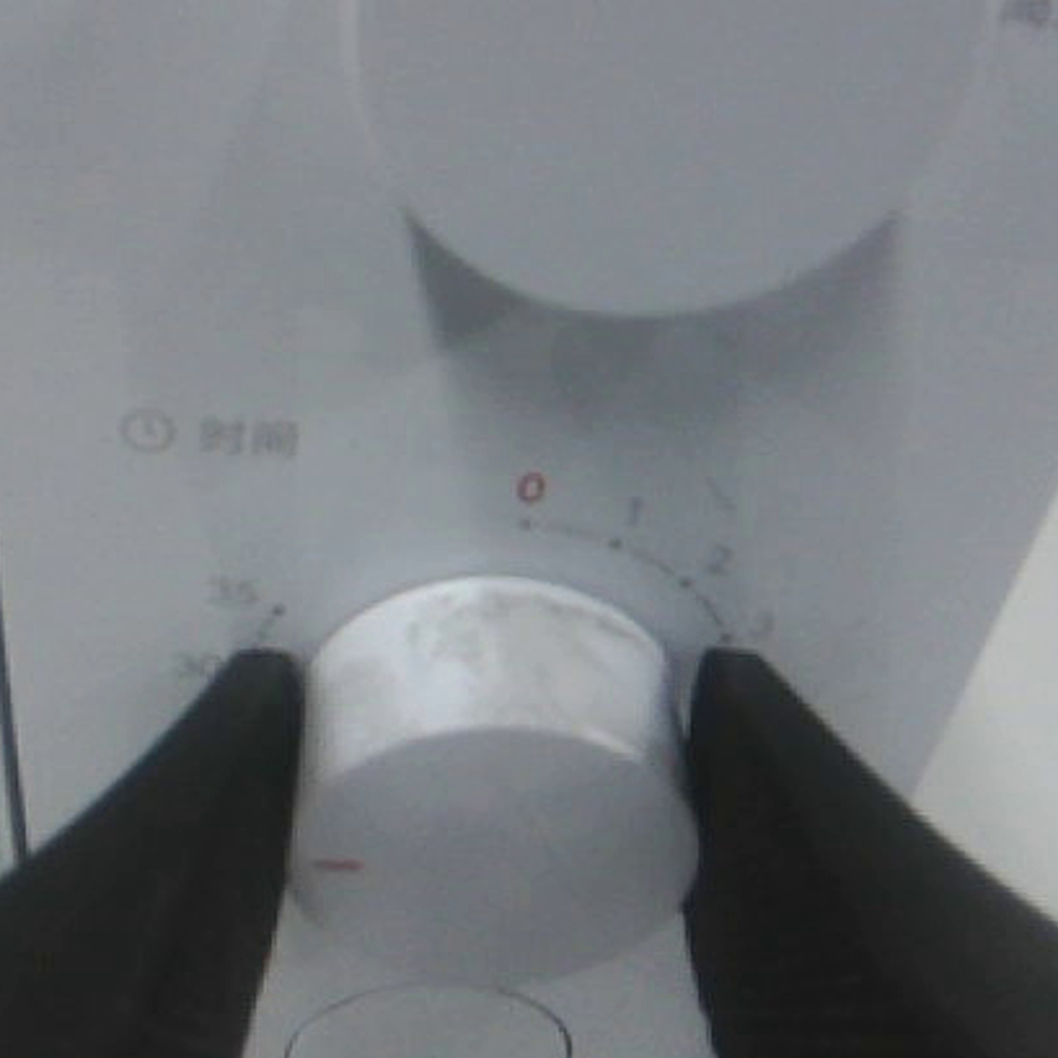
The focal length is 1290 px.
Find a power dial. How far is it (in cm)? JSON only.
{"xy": [671, 53], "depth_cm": 7.2}
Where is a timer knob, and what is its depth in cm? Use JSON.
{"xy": [485, 790], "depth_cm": 10.4}
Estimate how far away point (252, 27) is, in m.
0.09
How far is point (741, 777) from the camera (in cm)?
10.0
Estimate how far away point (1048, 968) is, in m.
0.07
